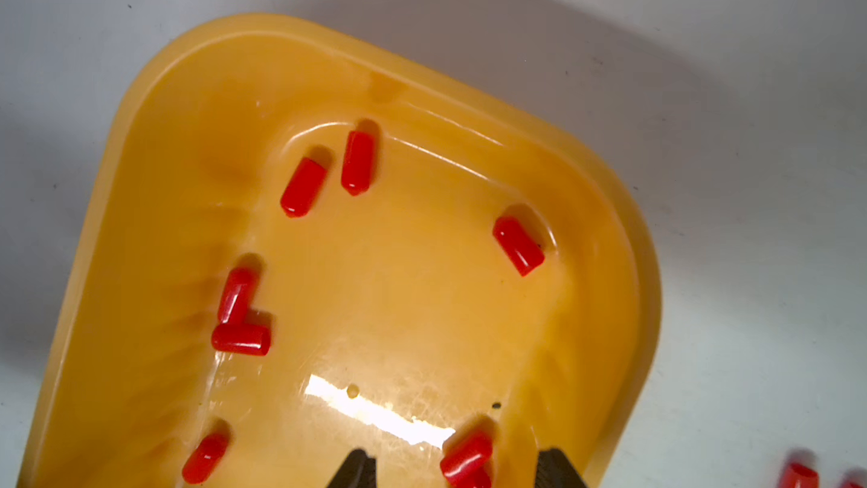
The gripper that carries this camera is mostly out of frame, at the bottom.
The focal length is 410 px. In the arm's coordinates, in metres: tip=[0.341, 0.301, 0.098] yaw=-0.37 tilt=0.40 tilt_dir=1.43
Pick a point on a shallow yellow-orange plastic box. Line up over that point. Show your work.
Shallow yellow-orange plastic box: pixel (419, 340)
Where the gripper would land: (470, 347)
Error right in the picture ≈ -0.023 m
Error up in the picture ≈ 0.002 m
Picture right, in the arm's axes = (cos(yaw), sin(yaw)) = (cos(-0.37), sin(-0.37)) = (0.932, -0.362)
Picture up, in the arm's axes = (-sin(yaw), cos(yaw)) = (0.362, 0.932)
Move = error right × picture right + error up × picture up = -0.023 × (0.932, -0.362) + 0.002 × (0.362, 0.932) = (-0.021, 0.010) m
New position = tip + move = (0.341, 0.301) + (-0.021, 0.010) = (0.320, 0.311) m
Distance to move = √((-0.021)² + 0.010²) = 0.023 m
Lined up already (within 0.02 m)? 0.023 ≥ 0.02, so no
